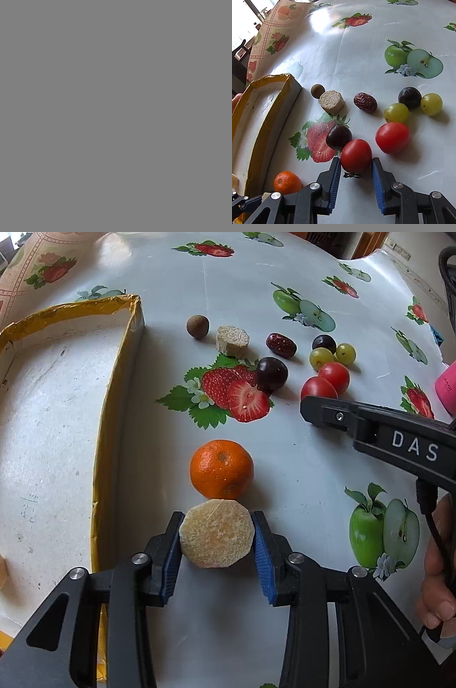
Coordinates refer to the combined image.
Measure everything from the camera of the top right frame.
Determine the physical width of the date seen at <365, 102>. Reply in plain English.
Width-wise, the date seen at <365, 102> comes in at 2 centimetres.
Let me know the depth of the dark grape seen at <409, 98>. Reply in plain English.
From the viewpoint of this photo, the dark grape seen at <409, 98> is 13 centimetres away.
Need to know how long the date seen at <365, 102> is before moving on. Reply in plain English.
In the real world, the longest dimension of the date seen at <365, 102> is about 3 centimetres.
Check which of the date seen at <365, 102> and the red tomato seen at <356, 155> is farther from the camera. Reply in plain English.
From the camera's viewpoint, the farther of the date seen at <365, 102> and the red tomato seen at <356, 155> is the date.
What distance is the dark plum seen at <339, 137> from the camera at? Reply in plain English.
From the viewpoint of this photo, the dark plum seen at <339, 137> is 14 centimetres away.
